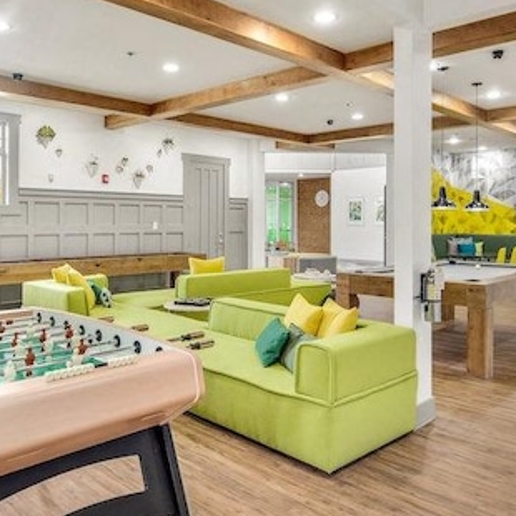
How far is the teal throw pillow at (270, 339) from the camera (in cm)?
351.7
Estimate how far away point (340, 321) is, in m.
3.426
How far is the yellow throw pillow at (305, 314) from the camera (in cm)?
359.4
